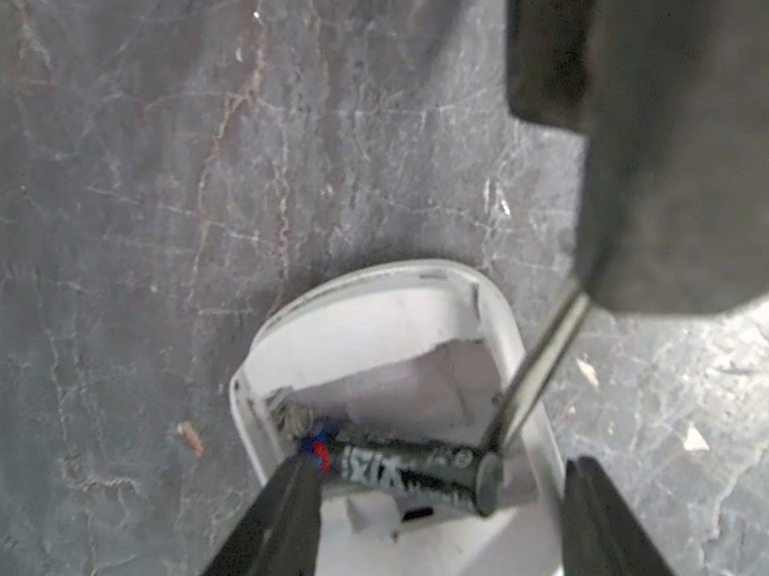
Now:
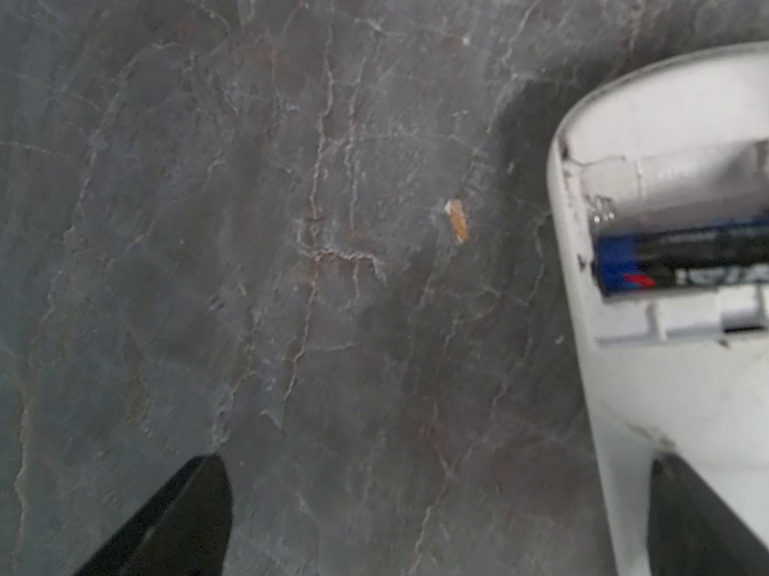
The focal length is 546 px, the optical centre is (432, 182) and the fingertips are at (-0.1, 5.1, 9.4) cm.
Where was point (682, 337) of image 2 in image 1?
[367, 529]
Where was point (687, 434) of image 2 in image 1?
out of view
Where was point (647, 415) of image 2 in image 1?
out of view
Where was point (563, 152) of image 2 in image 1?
[244, 386]
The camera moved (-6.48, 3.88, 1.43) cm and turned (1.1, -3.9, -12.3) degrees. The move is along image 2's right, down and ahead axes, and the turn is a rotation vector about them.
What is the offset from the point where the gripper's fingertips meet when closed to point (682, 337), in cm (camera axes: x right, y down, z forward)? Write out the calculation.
Same point in image 1: (367, 529)
Lens distortion: small
Corrected for the turn = (367, 529) rotated by (-1.1, 3.9, 12.3) degrees = (330, 522)
Parallax in x = 330 - 682 = -352 px
Pixels from centre = 330 - 432 = -102 px
Depth = (focal length * move right - pixels from centre * move ahead) / parallax = (546 * (-6.48) - (-102) * 1.43) / (-352) = (-3538.08 - (-145.86)) / (-352) = -3392.22 / (-352) = 9.6 cm
Right of the camera = (x - centre x) * depth / focal length = (682 - 432) * 9.6 / 546 = 4.4 cm
Down from the camera = (y - centre y) * depth / focal length = (337 - 182) * 9.6 / 546 = 2.7 cm
Offset = (right, down, depth) - fingertips = (4.4, 2.7, 9.6) - (-0.1, 5.1, 9.4) = (4.5, -2.4, 0.2) cm
Would closing now pinch that exact spot? no
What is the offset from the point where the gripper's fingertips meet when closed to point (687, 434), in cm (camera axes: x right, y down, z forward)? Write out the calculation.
Same point in image 1: out of view, so can't triangulate
Depth by eye ~ 9.1 cm
Right of the camera ~ 4.2 cm
Down from the camera ~ 3.9 cm
Offset = (right, down, depth) - fingertips = (4.2, 3.9, 9.1) - (-0.1, 5.1, 9.4) = (4.3, -1.2, -0.3) cm
Would closing now pinch that exact spot? maybe
